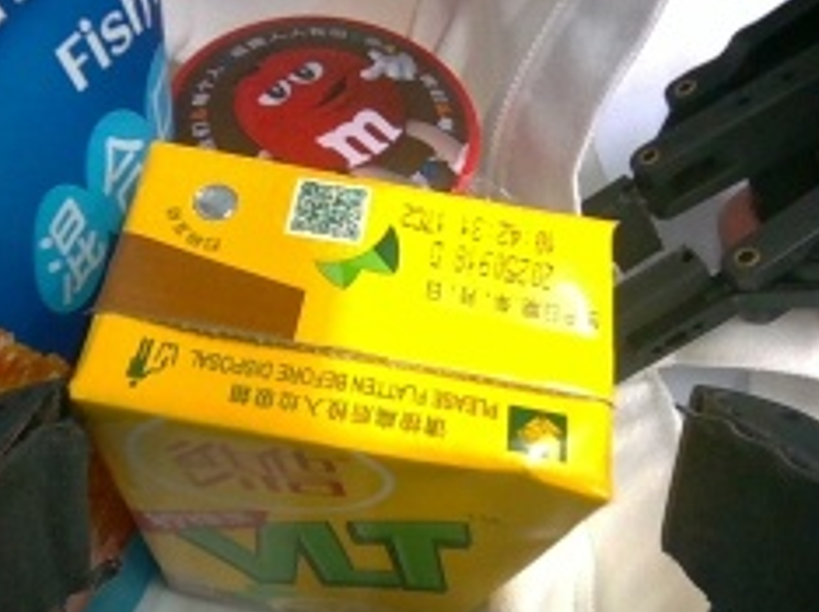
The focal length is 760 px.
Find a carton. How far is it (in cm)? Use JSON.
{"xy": [344, 382], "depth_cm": 8.9}
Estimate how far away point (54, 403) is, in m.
0.086
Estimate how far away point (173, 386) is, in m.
0.089
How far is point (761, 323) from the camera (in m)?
0.172
